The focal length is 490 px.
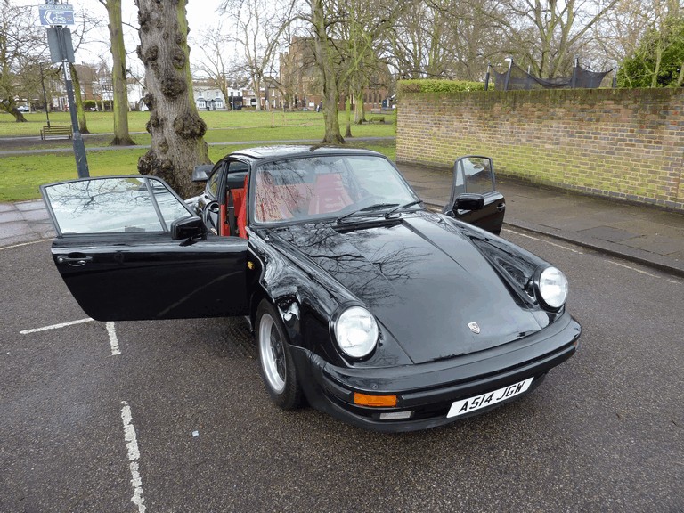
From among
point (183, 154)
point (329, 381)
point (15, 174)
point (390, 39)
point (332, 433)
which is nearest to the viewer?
point (329, 381)

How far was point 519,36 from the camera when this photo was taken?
77.5 feet

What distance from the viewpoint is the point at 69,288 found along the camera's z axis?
316 cm

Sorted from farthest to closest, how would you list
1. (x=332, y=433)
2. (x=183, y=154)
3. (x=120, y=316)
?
1. (x=183, y=154)
2. (x=120, y=316)
3. (x=332, y=433)

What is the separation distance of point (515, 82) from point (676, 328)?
8.61 metres

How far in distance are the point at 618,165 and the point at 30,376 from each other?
9427 mm

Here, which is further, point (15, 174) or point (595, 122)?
point (15, 174)

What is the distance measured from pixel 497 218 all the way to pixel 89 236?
10.8ft

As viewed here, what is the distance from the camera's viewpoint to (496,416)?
2916 mm

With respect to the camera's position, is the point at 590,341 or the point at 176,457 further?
the point at 590,341

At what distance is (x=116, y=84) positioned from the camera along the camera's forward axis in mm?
20766

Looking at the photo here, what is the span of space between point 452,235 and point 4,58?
106ft

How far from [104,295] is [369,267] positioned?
176 cm

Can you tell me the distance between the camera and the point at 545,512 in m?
2.24

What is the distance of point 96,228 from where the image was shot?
335cm

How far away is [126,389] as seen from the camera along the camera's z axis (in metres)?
3.29

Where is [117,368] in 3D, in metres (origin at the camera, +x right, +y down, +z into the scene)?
(-1.63, 0.81, 3.58)

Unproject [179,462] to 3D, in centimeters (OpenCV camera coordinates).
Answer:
(-85, 108, 259)

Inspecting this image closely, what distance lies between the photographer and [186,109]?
9.08 m

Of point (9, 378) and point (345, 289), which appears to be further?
point (9, 378)

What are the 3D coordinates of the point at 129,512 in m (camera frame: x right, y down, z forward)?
(-0.98, 1.18, 2.27)

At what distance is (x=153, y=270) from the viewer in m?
3.23

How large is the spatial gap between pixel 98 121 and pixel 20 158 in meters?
30.6
